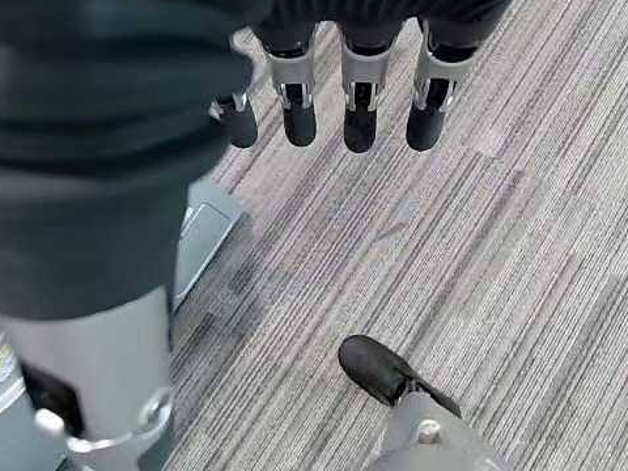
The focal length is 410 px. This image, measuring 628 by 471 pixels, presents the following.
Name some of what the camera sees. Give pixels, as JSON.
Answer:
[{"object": "grey plank floor", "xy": [609, 166]}]

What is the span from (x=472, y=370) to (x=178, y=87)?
599 millimetres

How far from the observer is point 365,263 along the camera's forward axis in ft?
1.965

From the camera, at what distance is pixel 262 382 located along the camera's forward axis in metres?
0.581

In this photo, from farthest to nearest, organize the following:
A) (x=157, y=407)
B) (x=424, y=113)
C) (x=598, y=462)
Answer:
1. (x=598, y=462)
2. (x=424, y=113)
3. (x=157, y=407)

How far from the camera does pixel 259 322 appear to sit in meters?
0.601

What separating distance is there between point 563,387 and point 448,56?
0.577 m

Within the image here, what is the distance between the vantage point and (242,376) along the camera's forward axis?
58.7cm

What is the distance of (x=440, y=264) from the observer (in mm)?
586

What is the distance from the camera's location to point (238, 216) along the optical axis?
0.637 meters

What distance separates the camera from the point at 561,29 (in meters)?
0.649

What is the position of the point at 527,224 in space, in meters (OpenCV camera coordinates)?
(0.310, -0.016, 0.591)

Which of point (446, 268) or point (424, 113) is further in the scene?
point (446, 268)

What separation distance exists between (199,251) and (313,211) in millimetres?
177

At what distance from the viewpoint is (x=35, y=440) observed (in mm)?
508

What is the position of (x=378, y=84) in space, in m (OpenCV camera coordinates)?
(0.027, -0.062, 0.170)

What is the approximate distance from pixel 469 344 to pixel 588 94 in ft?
1.395

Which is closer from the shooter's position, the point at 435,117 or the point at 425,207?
the point at 435,117
